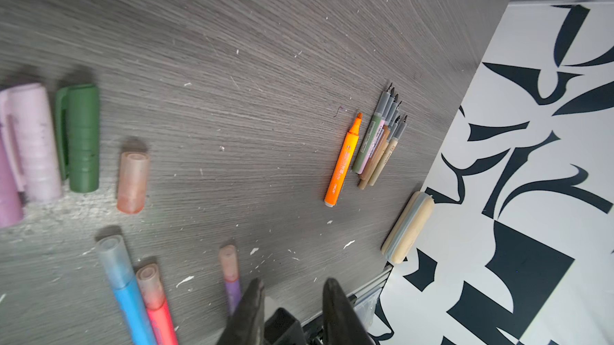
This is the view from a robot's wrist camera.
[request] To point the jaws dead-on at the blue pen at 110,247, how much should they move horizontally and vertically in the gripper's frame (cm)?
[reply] left by 12.3 centimetres, down by 3.1 centimetres
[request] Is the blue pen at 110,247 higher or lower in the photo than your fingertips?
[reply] higher
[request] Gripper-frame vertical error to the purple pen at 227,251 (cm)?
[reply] down by 10.0 centimetres
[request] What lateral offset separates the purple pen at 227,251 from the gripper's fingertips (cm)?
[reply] left by 6.6 centimetres
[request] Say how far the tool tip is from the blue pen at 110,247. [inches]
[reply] approximately 5.4 inches
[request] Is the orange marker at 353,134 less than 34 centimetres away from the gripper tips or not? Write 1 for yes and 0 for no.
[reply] 1
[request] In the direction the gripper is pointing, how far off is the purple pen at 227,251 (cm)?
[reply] approximately 11.6 centimetres
